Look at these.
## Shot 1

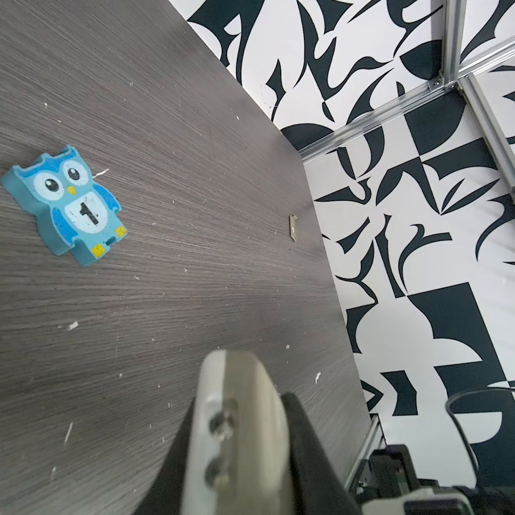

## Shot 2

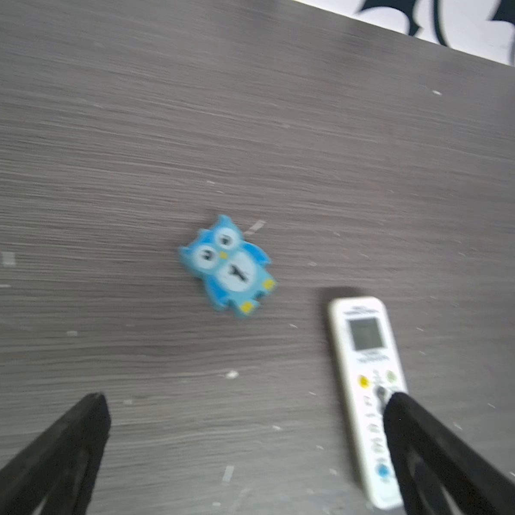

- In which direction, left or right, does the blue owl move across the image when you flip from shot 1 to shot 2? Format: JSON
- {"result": "right"}
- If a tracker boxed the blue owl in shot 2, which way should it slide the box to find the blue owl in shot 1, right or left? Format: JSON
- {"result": "left"}
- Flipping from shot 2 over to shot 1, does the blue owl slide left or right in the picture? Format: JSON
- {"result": "left"}
